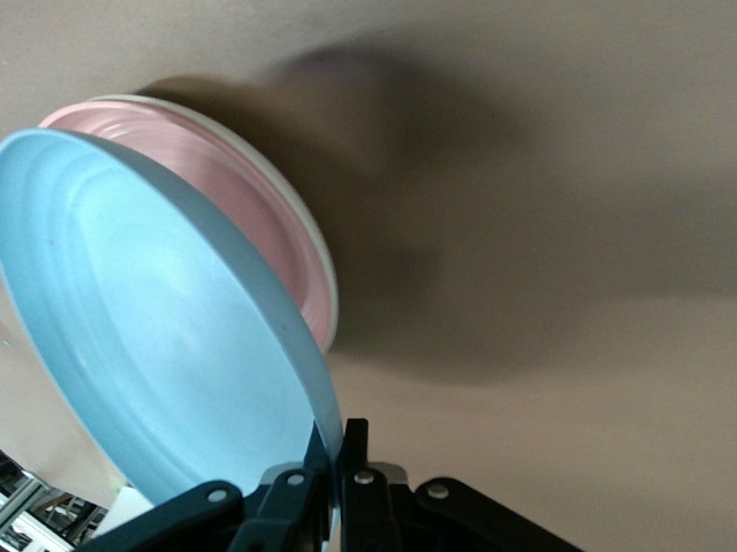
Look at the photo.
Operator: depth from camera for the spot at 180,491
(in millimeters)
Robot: 224 millimeters
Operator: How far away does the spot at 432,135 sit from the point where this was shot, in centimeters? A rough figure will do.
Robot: 19 centimeters
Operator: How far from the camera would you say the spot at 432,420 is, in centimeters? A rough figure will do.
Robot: 31 centimeters
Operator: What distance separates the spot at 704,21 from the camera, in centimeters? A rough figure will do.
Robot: 14 centimeters
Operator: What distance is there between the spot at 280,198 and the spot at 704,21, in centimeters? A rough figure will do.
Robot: 16 centimeters
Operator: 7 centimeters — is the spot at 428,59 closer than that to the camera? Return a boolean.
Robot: false
